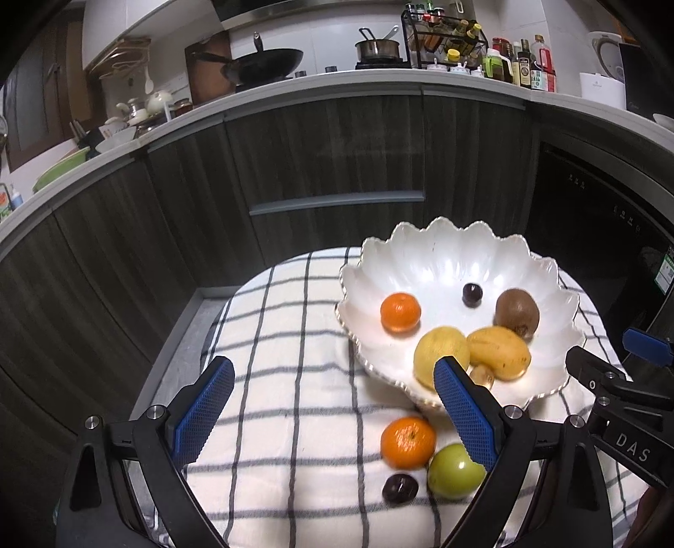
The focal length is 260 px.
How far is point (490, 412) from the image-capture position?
66 millimetres

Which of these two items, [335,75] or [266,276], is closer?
[266,276]

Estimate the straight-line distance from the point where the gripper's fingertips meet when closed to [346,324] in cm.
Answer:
11.0

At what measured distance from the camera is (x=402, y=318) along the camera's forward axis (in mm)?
272

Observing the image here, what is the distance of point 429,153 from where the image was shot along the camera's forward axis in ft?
2.20

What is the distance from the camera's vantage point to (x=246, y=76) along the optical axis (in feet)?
2.26

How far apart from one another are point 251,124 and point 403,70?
0.47 metres

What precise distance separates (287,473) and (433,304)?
0.26 m

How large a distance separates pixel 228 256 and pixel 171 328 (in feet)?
1.28

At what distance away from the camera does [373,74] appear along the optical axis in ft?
1.70

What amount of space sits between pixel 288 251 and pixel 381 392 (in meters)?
0.77

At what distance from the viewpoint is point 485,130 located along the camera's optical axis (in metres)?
0.59

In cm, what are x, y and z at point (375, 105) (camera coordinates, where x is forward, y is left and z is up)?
(59.6, -11.9, 51.1)

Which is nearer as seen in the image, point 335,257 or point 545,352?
point 545,352

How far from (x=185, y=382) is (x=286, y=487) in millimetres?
840

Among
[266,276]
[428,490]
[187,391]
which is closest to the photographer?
[187,391]

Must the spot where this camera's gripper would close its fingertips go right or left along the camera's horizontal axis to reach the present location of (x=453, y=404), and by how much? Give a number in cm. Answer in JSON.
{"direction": "right", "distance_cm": 4.7}

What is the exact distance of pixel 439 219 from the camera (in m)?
0.35

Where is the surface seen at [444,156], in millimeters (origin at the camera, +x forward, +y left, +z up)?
(669, -337, 399)

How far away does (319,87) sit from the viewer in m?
0.57

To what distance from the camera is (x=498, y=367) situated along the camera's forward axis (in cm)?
20.9

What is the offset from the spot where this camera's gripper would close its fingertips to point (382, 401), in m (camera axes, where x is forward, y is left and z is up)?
(0.106, -0.048, -0.079)

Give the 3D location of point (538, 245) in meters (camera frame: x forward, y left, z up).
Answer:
(0.677, -0.700, 0.140)

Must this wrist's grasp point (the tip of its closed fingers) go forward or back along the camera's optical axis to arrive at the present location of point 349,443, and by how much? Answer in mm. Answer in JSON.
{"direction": "forward", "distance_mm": 77}

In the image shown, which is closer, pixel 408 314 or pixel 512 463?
pixel 512 463

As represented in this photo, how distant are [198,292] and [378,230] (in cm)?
86.2

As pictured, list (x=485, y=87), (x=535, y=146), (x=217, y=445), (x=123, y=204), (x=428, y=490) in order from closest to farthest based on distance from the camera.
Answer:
(x=428, y=490) → (x=217, y=445) → (x=485, y=87) → (x=535, y=146) → (x=123, y=204)
